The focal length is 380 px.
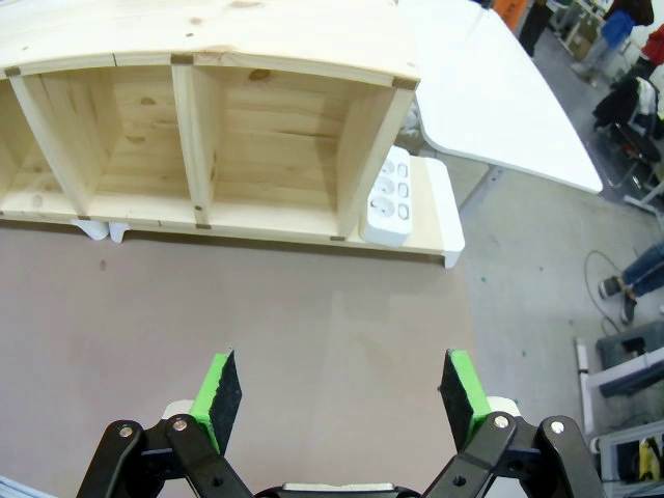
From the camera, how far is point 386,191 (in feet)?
1.832

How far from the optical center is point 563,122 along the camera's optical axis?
1021mm

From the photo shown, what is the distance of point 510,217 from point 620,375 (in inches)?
43.46

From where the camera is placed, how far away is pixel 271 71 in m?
0.478

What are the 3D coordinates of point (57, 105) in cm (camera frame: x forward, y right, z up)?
(33.2, -32.2, 17.8)

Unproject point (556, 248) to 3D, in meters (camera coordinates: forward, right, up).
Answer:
(2.018, 1.365, 0.055)

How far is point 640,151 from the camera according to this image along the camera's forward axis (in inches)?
102.00

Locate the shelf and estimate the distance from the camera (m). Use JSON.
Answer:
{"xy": [209, 43], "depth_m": 0.270}

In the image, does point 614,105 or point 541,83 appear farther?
point 614,105

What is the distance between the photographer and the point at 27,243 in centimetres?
48.5

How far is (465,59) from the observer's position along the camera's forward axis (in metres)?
1.048

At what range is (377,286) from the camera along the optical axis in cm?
58.1

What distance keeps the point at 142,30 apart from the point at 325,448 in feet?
1.704

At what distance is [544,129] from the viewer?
37.86 inches

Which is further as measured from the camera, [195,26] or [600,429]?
[600,429]

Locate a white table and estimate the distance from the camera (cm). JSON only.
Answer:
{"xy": [498, 93], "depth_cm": 99.1}

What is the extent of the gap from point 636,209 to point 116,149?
364.2 centimetres

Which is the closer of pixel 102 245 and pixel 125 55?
pixel 125 55

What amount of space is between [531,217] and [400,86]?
214.0 centimetres
